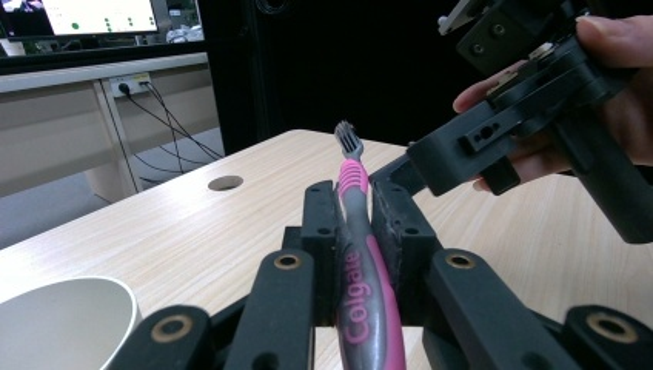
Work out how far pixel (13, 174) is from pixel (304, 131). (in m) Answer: Around 1.219 m, point to point.
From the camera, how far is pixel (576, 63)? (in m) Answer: 0.135 m from the camera.
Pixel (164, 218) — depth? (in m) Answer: Looks like 0.394 m.
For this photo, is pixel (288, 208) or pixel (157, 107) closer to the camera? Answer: Pixel (288, 208) is closer to the camera.
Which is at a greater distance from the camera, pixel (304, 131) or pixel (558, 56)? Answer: Pixel (304, 131) lies farther out.
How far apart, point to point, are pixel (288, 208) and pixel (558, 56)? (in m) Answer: 0.306 m or so.
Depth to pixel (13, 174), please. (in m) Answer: That's 1.203 m.
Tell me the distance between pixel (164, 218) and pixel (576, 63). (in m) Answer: They're about 0.401 m apart.
